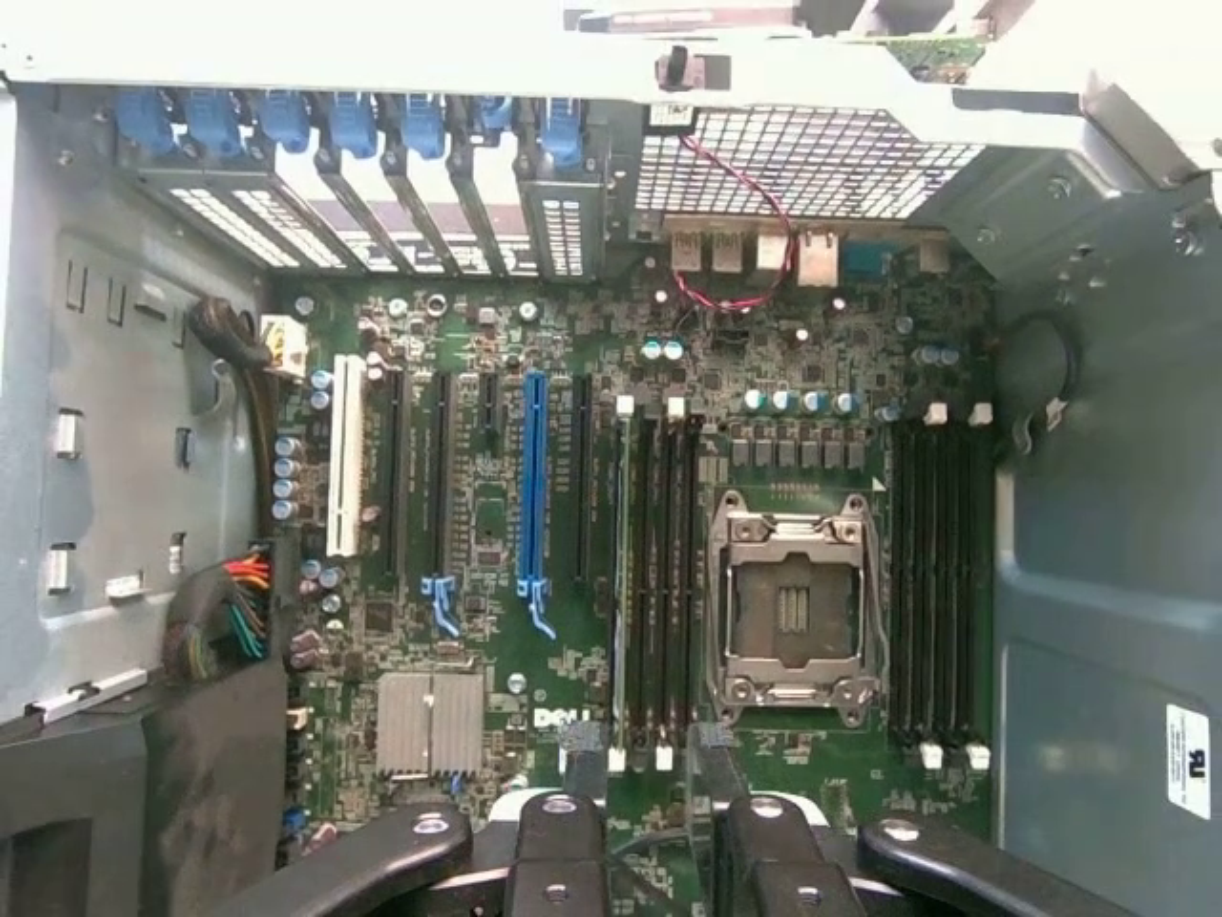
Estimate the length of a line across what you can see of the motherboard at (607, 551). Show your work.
Real span ≈ 30.7 cm
Opposite edges: (305, 560), (987, 541)
Span in the image = sqrt((987 - 305)^2 + (560 - 541)^2) = 682 px
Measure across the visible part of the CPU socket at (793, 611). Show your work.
Real span ≈ 8.6 cm
Opposite edges: (793, 514), (793, 707)
Span in the image = 707 - 514 = 193 px
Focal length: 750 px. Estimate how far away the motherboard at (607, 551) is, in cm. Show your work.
Distance = focal length * real span / span in the image = 750 * 30.7 / 682 = 33.8 cm
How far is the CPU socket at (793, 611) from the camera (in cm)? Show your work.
Distance = focal length * real span / span in the image = 750 * 8.6 / 193 = 33.4 cm
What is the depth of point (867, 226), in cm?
31.6
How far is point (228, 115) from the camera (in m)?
0.220
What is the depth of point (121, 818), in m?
0.210
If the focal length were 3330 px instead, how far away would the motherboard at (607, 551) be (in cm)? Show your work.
Distance = focal length * real span / span in the image = 3330 * 30.7 / 682 = 149.9 cm
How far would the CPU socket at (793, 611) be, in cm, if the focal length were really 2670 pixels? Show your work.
Distance = focal length * real span / span in the image = 2670 * 8.6 / 193 = 119.0 cm
